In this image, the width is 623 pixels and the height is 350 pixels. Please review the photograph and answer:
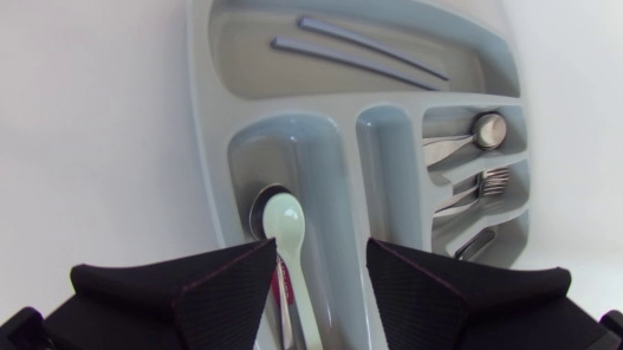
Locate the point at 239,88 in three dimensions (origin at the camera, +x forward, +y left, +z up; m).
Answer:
(0.146, 0.042, 0.050)

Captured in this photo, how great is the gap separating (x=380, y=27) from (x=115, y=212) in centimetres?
23.1

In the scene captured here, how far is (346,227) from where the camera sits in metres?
0.143

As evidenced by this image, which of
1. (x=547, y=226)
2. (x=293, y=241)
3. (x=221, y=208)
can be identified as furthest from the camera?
(x=547, y=226)

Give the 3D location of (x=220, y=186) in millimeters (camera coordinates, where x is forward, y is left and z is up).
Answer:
(114, 40, -5)

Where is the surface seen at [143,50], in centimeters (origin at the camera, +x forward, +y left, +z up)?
(11.9, 9.6, 7.0)

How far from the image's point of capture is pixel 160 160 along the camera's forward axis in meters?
0.128

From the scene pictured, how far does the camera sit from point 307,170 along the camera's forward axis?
0.155 meters

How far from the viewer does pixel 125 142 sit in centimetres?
11.8

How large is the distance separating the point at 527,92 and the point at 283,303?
0.611m

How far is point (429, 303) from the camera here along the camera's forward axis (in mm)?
62

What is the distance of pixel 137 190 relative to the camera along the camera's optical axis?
122mm

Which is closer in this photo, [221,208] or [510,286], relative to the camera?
[510,286]

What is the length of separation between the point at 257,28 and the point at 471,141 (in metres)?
0.247

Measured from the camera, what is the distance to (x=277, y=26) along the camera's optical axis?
0.511ft

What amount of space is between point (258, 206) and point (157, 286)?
0.323ft

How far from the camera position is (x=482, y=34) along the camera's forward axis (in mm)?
222

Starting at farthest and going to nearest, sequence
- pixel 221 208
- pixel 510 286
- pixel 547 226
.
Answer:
pixel 547 226 > pixel 221 208 > pixel 510 286

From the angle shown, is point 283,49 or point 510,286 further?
point 283,49

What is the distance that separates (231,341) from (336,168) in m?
0.097

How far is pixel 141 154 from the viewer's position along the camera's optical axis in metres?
0.122

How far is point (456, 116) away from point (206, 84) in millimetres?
247

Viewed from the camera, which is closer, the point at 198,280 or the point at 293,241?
the point at 198,280
